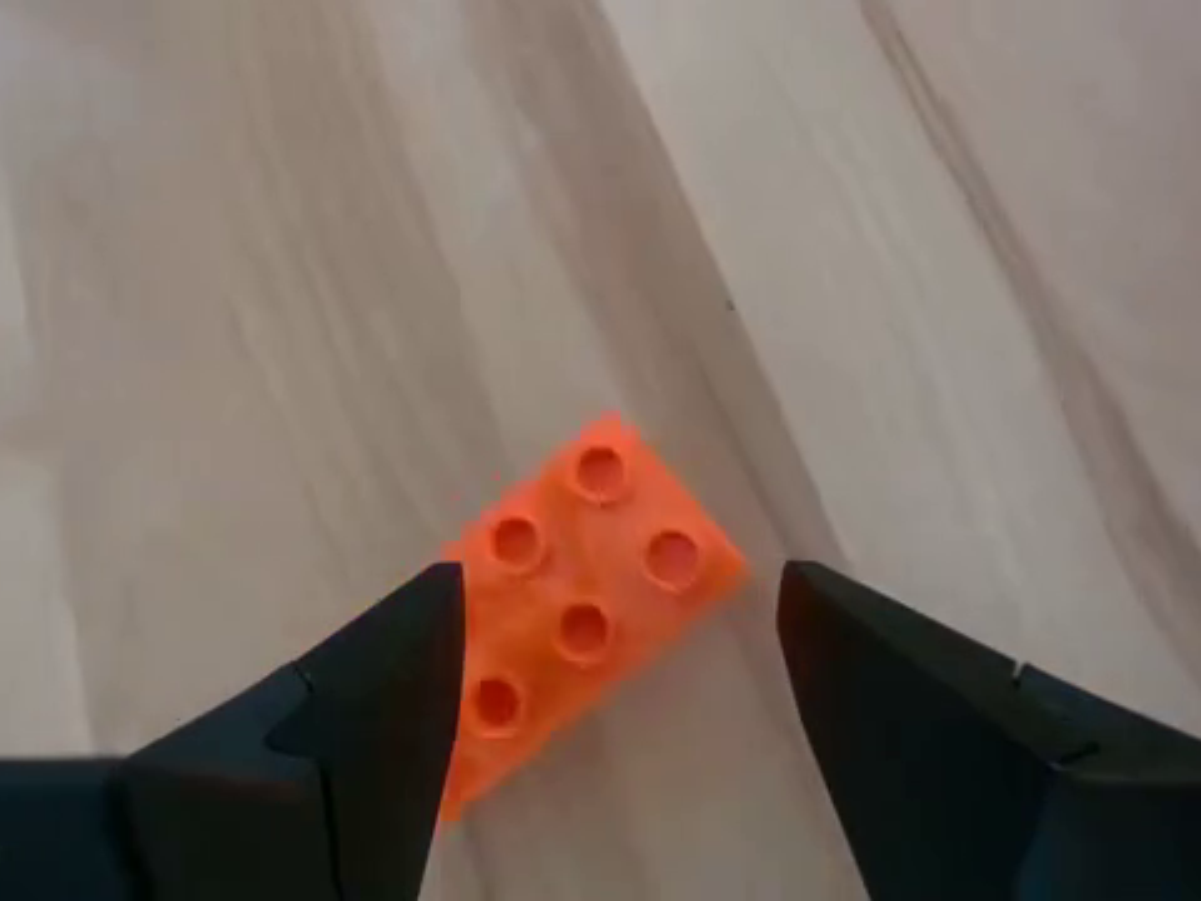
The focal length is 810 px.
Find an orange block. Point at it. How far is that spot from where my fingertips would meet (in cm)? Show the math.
Where the fingertips would meet: pixel (622, 593), depth ≈ 10.9 cm
Orange block: pixel (599, 559), depth ≈ 11.2 cm
Forward = object depth - fingertip depth = 11.2 - 10.9 = 0.3 cm
Right of the fingertips ≈ -0.3 cm
Down from the fingertips ≈ -0.4 cm
Distance = sqrt(forward^2 + right^2 + down^2) = sqrt(0.3^2 + (-0.3)^2 + (-0.4)^2) = 0.6 cm
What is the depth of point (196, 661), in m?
0.143
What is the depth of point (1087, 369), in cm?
12.0
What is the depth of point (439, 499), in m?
0.139
